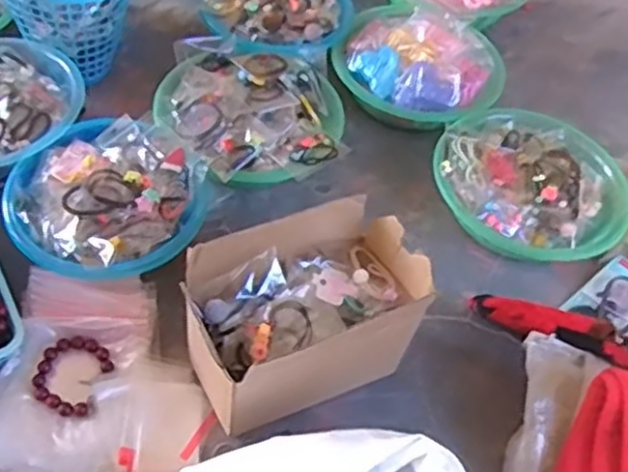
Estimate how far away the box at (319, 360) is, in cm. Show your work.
Edges: (188, 352), (428, 258)
Physical span: about 25.5 cm
Span in pixels = sqrt((428 - 188)^2 + (352 - 258)^2) = 258 px
Focal length: about 710 px
Distance from the camera = focal length * physical span / span in pixels = 710 * 25.5 / 258 = 70.2 cm
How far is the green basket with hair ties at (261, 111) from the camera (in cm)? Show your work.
Edges: (151, 114), (345, 114)
Physical span: about 25.2 cm
Span in pixels = 345 - 151 = 194 px
Distance from the camera = focal length * physical span / span in pixels = 710 * 25.2 / 194 = 92.2 cm
